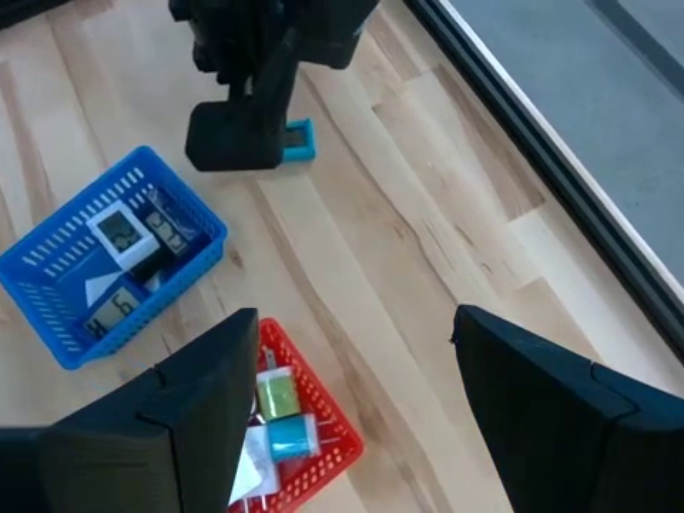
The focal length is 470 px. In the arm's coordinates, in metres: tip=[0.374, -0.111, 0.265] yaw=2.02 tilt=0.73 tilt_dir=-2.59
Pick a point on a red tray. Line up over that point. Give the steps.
Red tray: pixel (312, 419)
Going straight down, the gripper lands at: (369, 405)
Gap right in the picture ≈ -0.041 m
Gap up in the picture ≈ -0.011 m
Picture right, in the arm's axes = (cos(yaw), sin(yaw)) = (cos(2.02), sin(2.02)) = (-0.434, 0.901)
Picture up, in the arm's axes = (-sin(yaw), cos(yaw)) = (-0.901, -0.434)
Move = gap right · picture right + gap up · picture up = -0.041 · (-0.434, 0.901) + (-0.011) · (-0.901, -0.434) = (0.028, -0.032) m
Target = tip + move = (0.374, -0.111) + (0.028, -0.032) = (0.402, -0.143) m
Length of the move = √(0.028² + (-0.032)²) = 0.043 m
Lined up before the move (within 0.02 m)? 0.043 ≥ 0.02, so no
